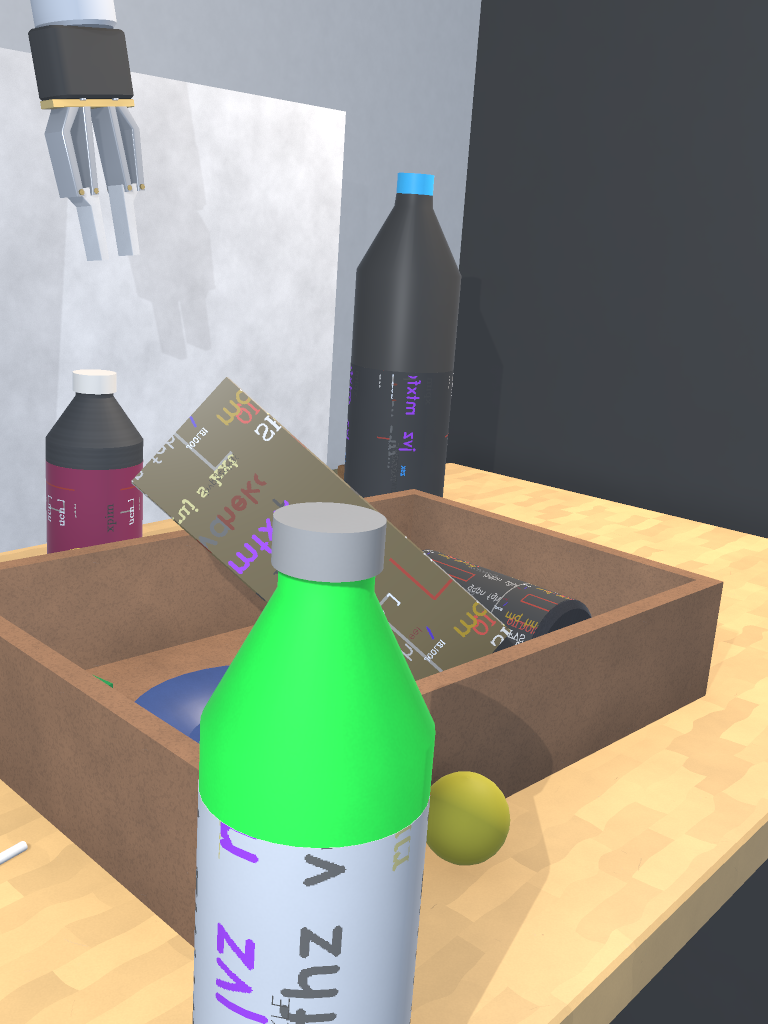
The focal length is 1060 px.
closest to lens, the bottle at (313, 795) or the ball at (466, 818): the bottle
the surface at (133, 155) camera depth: 878mm
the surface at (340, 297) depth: 4710mm
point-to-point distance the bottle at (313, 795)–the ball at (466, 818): 199mm
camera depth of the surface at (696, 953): 1160mm
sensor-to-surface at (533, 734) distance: 530mm
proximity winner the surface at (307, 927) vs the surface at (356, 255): the surface at (307, 927)
